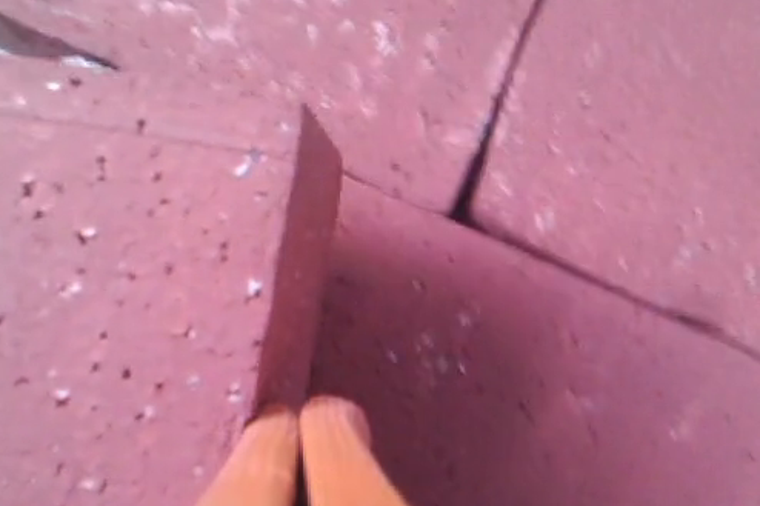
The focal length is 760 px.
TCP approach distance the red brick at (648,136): 89 mm
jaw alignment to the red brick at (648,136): 88 mm right / 33 mm up
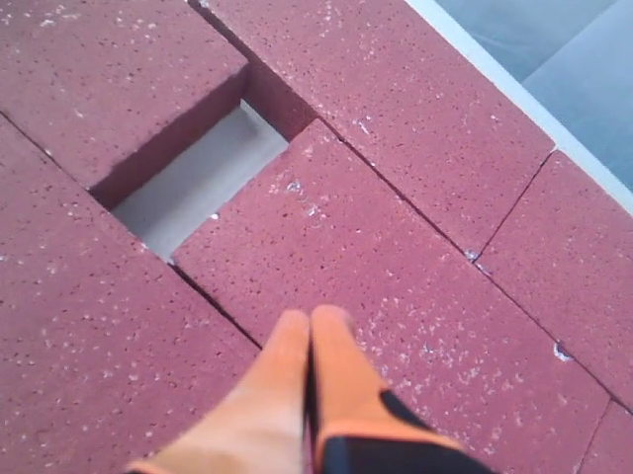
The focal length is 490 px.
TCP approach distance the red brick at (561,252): 179 mm
